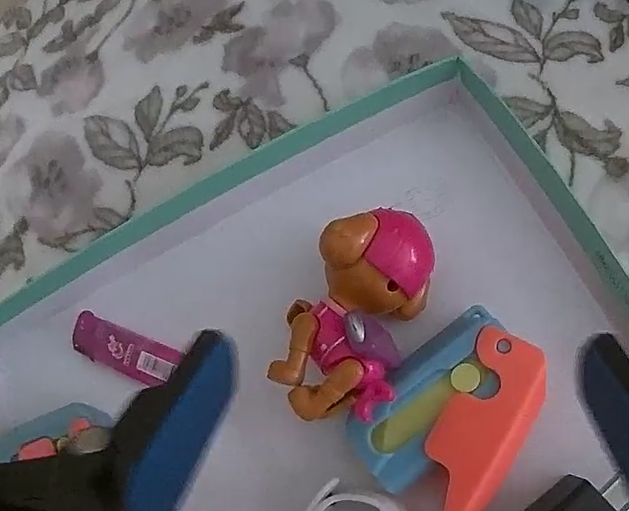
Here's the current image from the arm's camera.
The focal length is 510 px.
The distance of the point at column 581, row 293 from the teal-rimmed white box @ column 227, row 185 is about 15.5cm.
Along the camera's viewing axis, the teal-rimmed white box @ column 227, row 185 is 21.8cm out.
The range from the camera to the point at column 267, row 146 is 20.8cm.
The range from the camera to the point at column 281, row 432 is 20.0cm.
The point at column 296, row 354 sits 17.6cm from the camera.
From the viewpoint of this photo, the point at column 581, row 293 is 18.7cm away.
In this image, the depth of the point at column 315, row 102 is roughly 24.7cm.
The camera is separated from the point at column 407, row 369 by 17.9cm.
